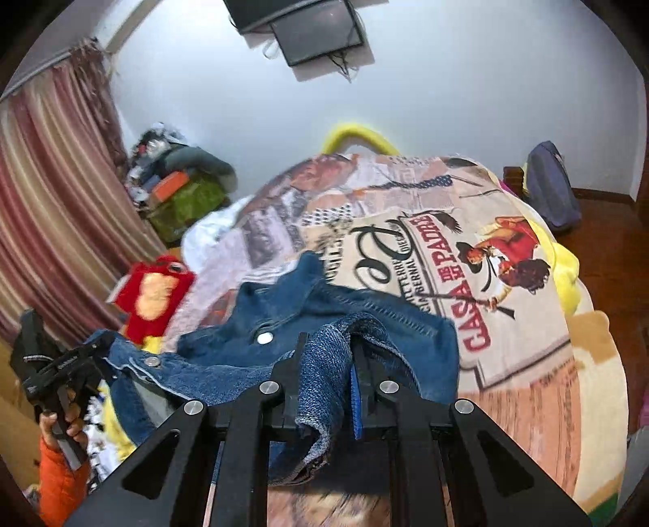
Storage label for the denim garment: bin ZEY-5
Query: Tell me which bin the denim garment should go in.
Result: The denim garment should go in bin ZEY-5.
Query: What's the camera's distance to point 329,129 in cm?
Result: 122.8 centimetres
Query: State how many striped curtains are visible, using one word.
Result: One
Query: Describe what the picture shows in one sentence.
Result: A black gripper holds a piece of blue denim clothing over a bed with a printed blanket, with a striped curtain on the left and a pale wall behind.
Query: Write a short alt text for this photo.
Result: A gripper grasping denim clothing on a bed covered with a printed blanket.
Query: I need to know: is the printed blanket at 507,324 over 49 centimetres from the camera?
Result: no
